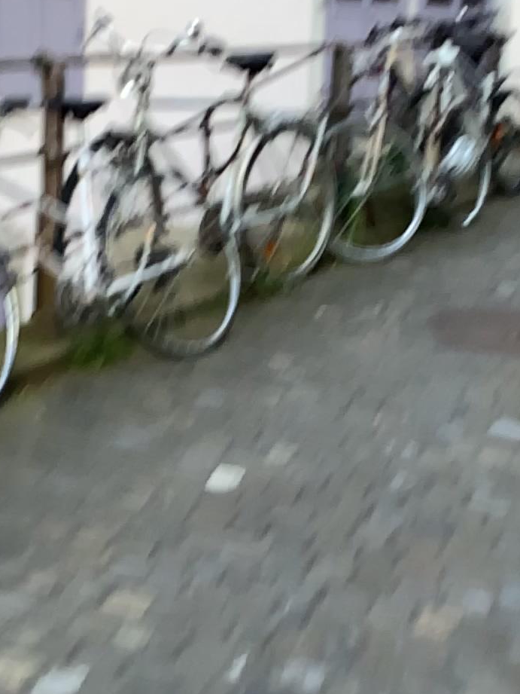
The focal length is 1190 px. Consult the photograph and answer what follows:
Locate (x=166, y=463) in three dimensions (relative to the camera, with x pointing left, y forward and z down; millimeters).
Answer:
(244, 3193, 298)

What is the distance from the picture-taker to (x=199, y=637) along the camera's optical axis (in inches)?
95.2

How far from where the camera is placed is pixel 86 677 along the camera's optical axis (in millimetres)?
2286

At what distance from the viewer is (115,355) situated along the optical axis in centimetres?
399

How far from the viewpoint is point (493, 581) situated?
267 cm

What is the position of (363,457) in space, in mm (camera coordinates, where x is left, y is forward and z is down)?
(-283, 3277, 295)

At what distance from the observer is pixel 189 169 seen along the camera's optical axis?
4.22 meters

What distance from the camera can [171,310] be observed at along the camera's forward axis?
4410 millimetres

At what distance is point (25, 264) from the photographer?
3723 mm

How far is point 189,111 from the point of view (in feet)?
14.1

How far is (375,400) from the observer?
145 inches

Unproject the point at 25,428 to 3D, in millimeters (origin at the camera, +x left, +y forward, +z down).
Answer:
(646, 3370, 220)
